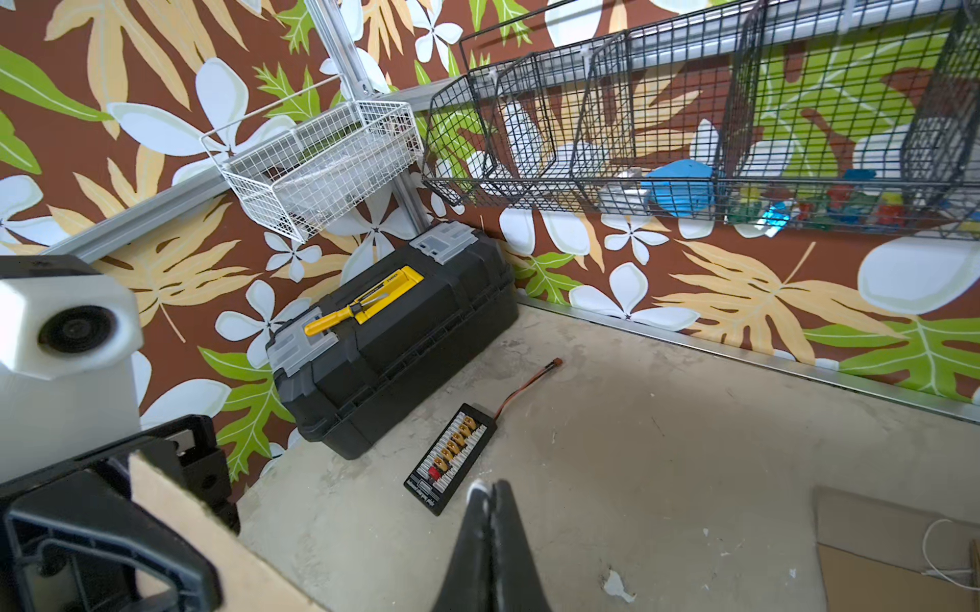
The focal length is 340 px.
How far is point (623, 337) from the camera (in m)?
0.584
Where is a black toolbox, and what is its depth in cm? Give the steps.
Pixel: (355, 375)
Edge pixels: (290, 412), (504, 261)
Span in the image = √((504 - 290)² + (412 - 261)²) = 262 px
True span ≈ 38.9 cm
Depth = focal length × true span / span in the image = 340 × 38.9 / 262 = 50.5 cm
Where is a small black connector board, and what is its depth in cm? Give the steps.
Pixel: (434, 481)
Edge pixels: (432, 444), (469, 469)
Span in the image = √((469 - 432)² + (469 - 444)²) = 45 px
True span ≈ 6.6 cm
Depth = focal length × true span / span in the image = 340 × 6.6 / 45 = 49.9 cm
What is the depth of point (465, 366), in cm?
64.3
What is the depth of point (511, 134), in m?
0.525
